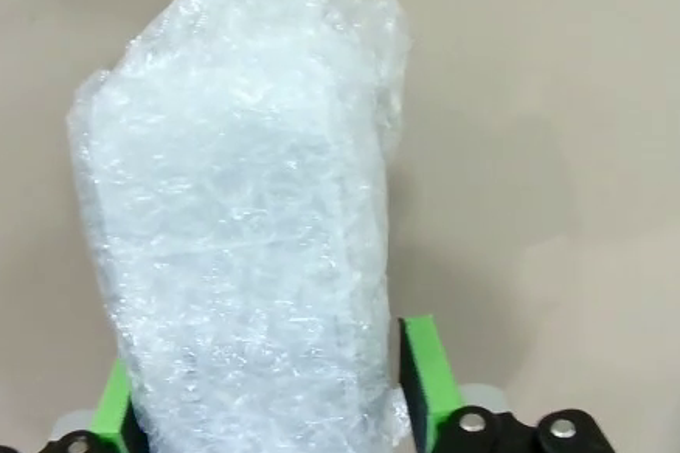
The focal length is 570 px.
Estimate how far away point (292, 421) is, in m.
0.109
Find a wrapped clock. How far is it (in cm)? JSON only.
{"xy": [246, 233], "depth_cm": 10.0}
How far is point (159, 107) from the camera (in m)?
0.096
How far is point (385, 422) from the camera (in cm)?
11.4
